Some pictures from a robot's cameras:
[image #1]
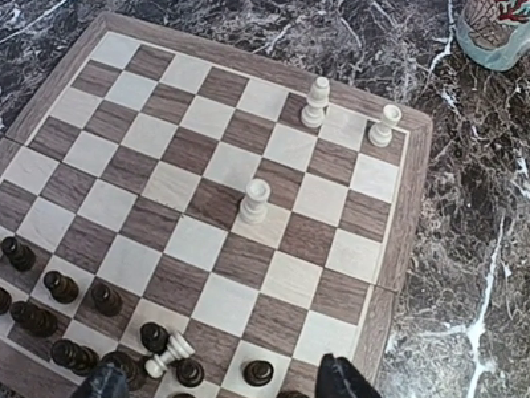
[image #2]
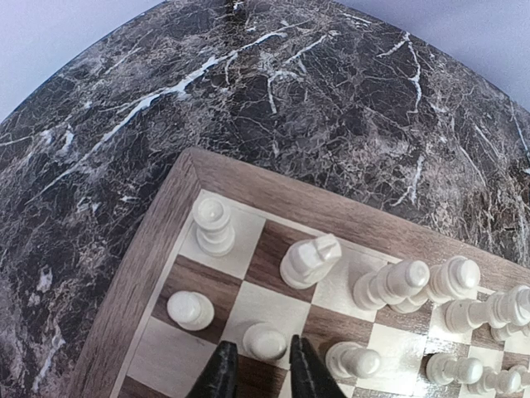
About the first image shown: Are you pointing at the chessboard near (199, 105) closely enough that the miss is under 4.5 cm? Yes.
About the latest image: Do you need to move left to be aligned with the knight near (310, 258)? No.
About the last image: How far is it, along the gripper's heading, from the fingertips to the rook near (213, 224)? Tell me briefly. Roughly 2.0 cm ahead of the tips.
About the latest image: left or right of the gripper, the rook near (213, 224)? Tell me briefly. It's left for the rook near (213, 224).
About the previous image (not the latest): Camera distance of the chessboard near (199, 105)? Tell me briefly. Looks like 32.3 cm.
